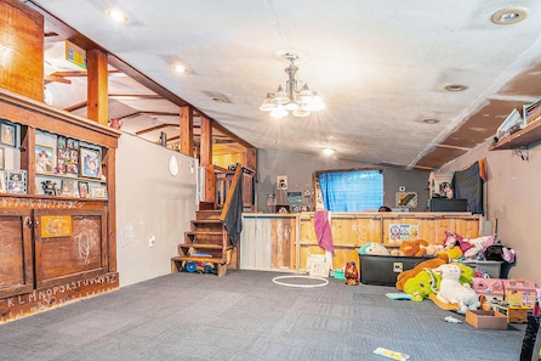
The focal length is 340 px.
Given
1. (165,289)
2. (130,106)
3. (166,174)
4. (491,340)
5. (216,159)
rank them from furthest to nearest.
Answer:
(216,159) > (130,106) > (166,174) > (165,289) > (491,340)

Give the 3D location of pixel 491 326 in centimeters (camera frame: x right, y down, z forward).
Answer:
(202, 137, 331)

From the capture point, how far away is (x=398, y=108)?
4.70m

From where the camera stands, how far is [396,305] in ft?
13.6

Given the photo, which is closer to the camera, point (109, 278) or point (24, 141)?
point (24, 141)

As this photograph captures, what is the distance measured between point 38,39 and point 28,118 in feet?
2.92

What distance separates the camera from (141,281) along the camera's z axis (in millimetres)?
4970

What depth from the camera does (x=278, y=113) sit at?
4.06 m

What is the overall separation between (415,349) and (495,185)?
3703 millimetres

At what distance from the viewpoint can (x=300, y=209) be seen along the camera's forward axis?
961 centimetres

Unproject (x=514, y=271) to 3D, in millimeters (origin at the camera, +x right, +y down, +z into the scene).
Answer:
(3115, 1205, 4729)

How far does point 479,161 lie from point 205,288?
478 centimetres

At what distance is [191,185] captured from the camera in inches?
263

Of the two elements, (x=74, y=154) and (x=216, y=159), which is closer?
(x=74, y=154)

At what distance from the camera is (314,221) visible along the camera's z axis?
6519 mm

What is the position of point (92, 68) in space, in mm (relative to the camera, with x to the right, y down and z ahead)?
(-2309, -1433, 4253)

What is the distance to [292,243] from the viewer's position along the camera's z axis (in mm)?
6717

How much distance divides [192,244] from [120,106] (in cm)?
378

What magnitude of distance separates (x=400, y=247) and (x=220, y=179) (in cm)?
435

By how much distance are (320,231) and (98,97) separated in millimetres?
4303

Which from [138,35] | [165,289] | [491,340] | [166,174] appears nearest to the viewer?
[491,340]

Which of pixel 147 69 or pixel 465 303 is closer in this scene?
pixel 465 303

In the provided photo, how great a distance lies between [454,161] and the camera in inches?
304
